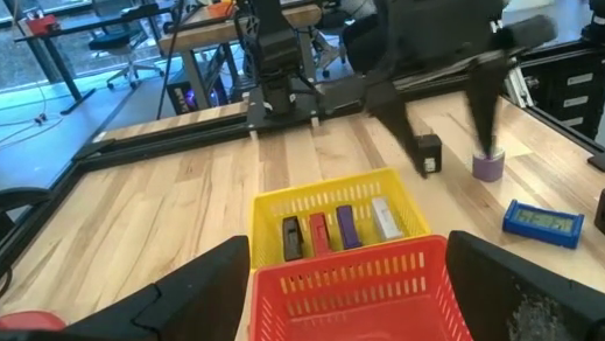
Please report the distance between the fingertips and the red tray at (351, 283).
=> Roughly 21.0 cm.
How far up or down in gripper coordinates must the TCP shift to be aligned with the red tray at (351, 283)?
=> Down by 12.8 cm.
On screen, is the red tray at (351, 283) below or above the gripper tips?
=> Below.
